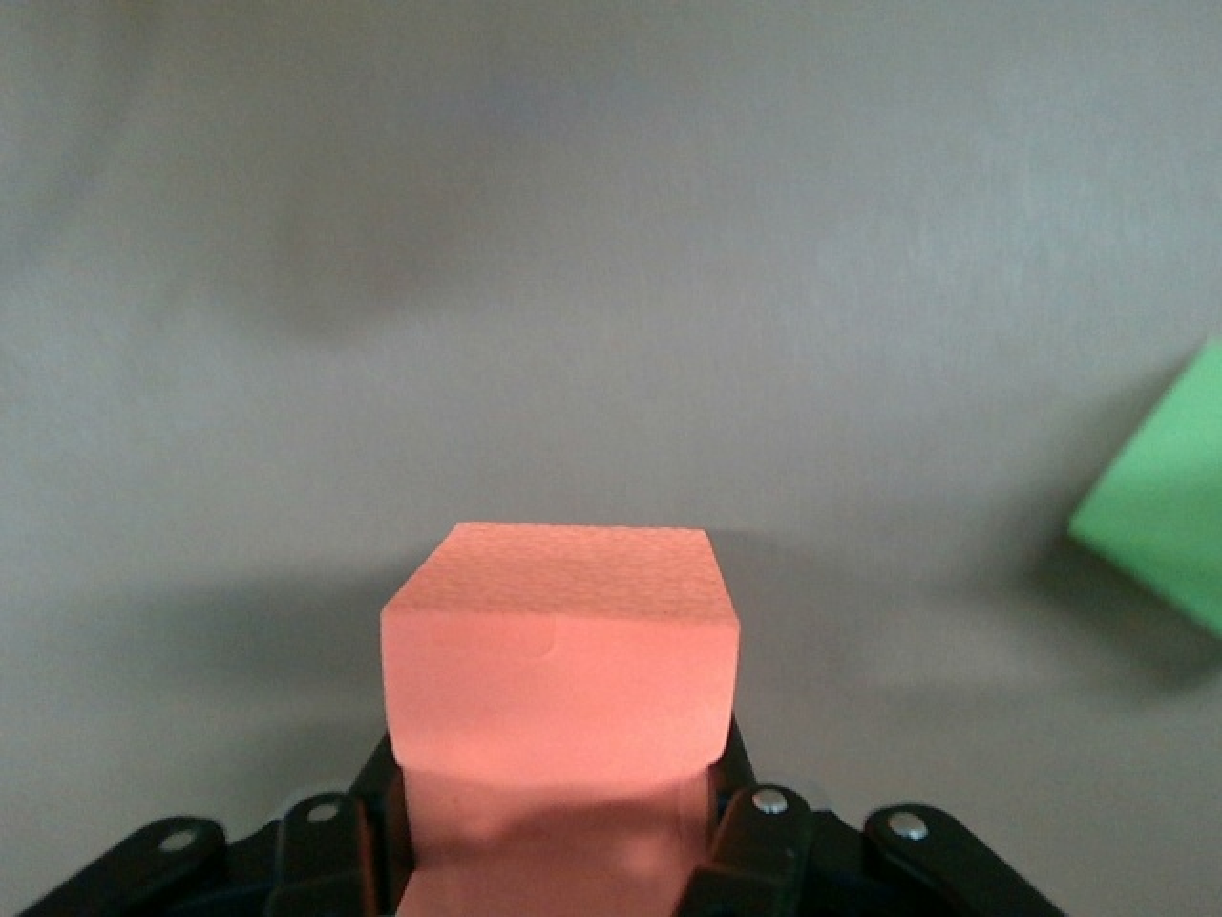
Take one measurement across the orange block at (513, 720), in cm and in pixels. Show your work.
Physical span ≈ 5.3 cm
Edges: (388, 720), (728, 720)
Span in pixels = 728 − 388 = 340 px
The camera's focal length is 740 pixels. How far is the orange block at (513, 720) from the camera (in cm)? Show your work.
Depth = focal length × physical span ÷ span in pixels = 740 × 5.3 ÷ 340 = 11.5 cm
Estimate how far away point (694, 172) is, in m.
0.20
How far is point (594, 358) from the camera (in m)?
0.20
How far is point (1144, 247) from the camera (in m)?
0.19
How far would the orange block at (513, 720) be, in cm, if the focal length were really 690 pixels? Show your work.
Depth = focal length × physical span ÷ span in pixels = 690 × 5.3 ÷ 340 = 10.8 cm
